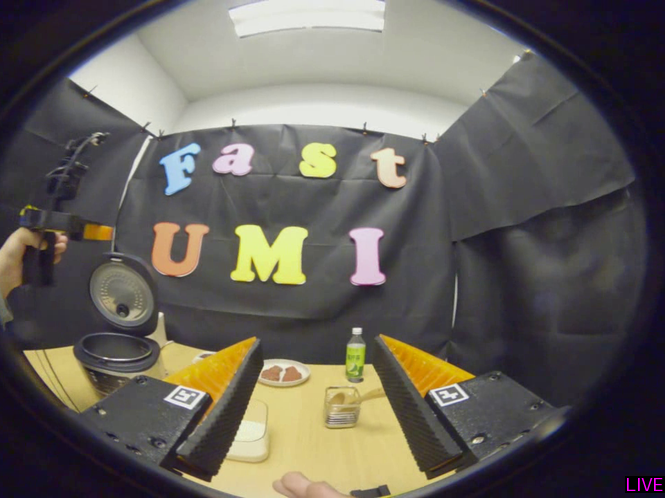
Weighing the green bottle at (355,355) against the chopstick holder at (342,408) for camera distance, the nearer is the chopstick holder.
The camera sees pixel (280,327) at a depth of 91.8cm.
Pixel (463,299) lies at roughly 93.8cm from the camera.
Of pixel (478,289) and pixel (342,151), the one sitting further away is pixel (342,151).
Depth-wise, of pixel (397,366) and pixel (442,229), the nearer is pixel (397,366).
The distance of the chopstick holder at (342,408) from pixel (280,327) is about 62.7cm.
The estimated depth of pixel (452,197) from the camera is 109.4cm.
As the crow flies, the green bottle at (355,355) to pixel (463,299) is 65.3cm.
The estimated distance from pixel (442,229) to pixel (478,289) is 40.9cm.
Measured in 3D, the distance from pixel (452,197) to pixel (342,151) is 69.8cm.
